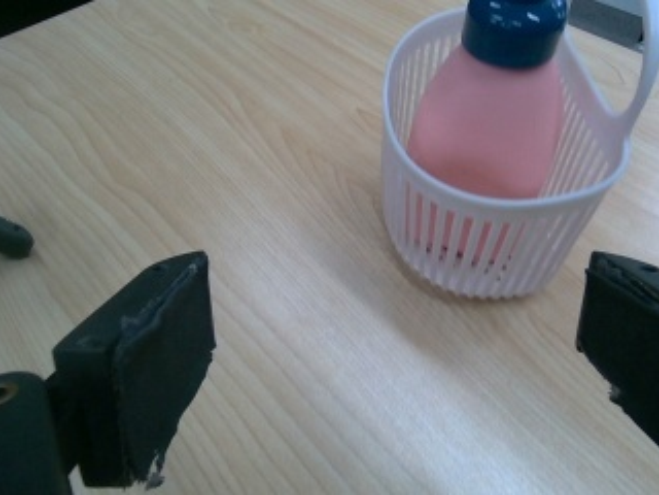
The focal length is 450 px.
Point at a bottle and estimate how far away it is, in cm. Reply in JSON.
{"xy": [489, 116], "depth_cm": 18.0}
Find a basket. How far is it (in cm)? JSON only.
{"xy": [511, 236], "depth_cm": 18.1}
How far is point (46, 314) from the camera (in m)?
0.250
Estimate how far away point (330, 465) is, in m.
0.199
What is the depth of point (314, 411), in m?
0.213
